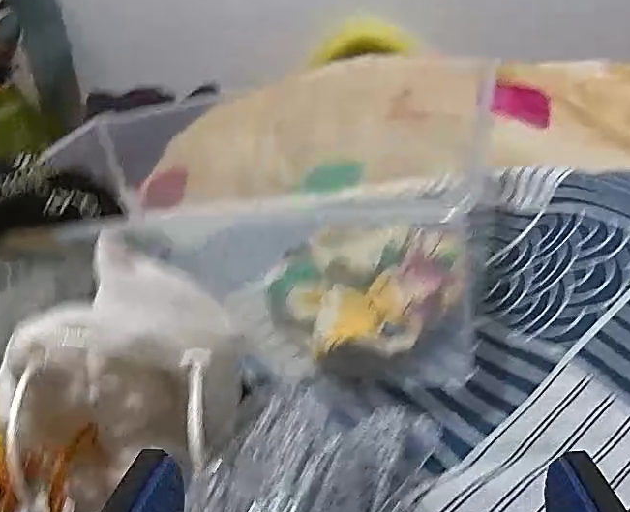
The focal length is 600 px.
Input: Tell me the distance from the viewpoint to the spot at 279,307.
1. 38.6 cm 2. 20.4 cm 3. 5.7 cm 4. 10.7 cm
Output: 2. 20.4 cm
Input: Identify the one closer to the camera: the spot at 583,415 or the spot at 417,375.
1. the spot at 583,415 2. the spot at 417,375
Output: 1. the spot at 583,415
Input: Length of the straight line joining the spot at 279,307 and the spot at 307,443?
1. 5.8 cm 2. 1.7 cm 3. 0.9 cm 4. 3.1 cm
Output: 1. 5.8 cm
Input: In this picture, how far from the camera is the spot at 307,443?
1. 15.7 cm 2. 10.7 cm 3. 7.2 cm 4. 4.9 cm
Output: 1. 15.7 cm
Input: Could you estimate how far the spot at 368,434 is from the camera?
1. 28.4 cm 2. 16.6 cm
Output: 2. 16.6 cm
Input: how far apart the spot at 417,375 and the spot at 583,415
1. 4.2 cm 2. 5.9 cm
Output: 2. 5.9 cm
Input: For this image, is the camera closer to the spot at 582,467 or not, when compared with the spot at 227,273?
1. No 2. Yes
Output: 2. Yes
